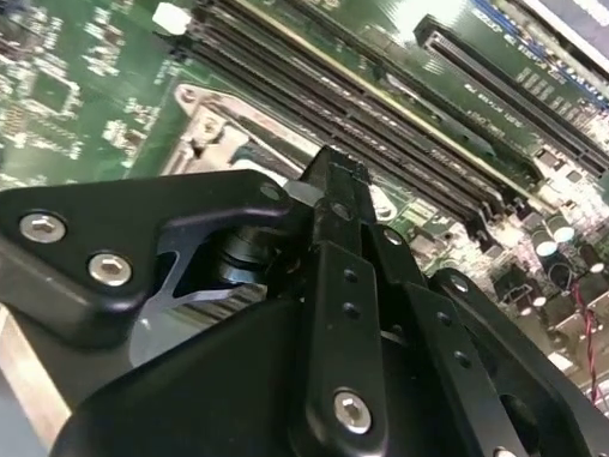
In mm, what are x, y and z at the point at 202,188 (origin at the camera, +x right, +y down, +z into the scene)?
(-22, -9, 102)

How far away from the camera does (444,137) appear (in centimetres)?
18.1

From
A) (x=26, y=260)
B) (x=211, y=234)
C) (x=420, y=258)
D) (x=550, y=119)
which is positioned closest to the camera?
(x=26, y=260)

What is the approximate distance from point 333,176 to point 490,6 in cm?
7.6

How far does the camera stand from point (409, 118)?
0.179 metres

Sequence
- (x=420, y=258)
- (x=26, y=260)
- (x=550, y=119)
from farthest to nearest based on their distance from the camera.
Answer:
(x=420, y=258), (x=550, y=119), (x=26, y=260)

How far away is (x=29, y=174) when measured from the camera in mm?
206

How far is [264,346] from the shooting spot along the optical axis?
3.11 inches

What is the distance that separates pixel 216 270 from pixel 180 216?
0.023 metres

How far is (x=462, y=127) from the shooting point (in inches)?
7.12

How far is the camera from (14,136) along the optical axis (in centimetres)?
19.4

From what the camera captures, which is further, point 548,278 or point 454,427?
point 548,278

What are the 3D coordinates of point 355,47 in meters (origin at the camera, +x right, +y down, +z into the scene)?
(0.018, -0.063, 0.163)

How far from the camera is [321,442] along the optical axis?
0.061m

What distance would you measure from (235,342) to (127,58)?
136 millimetres

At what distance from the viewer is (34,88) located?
18.1cm

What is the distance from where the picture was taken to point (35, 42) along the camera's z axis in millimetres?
169

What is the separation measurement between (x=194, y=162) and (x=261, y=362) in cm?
13.0

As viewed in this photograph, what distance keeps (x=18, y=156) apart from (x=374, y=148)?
15.1cm

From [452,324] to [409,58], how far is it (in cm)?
10.6

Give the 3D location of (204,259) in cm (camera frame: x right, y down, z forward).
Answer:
(-2.3, 0.7, 11.0)

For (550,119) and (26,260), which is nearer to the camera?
(26,260)

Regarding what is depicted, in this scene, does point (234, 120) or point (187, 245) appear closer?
point (187, 245)
